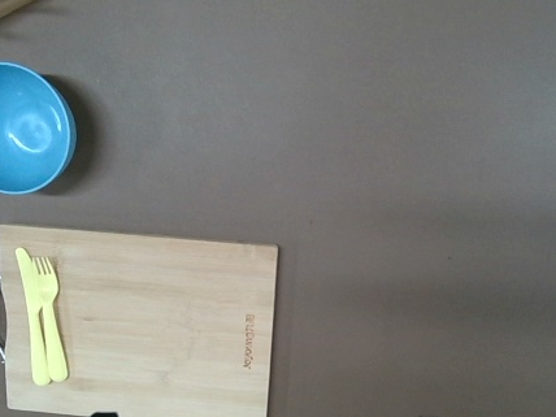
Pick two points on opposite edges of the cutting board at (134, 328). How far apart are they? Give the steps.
Actual size ≈ 32.5 cm
Opposite edges: (7, 319), (271, 339)
Size in the image = sqrt((271 - 7)^2 + (339 - 319)^2) = 265 px
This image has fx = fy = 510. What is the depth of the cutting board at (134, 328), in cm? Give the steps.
Depth = focal length * actual size / size in the image = 510 * 32.5 / 265 = 62.5 cm
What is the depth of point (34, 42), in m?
0.555
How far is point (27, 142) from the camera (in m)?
0.567
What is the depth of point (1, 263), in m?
0.599
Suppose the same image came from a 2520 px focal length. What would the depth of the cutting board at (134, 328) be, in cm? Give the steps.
Depth = focal length * actual size / size in the image = 2520 * 32.5 / 265 = 309.1 cm
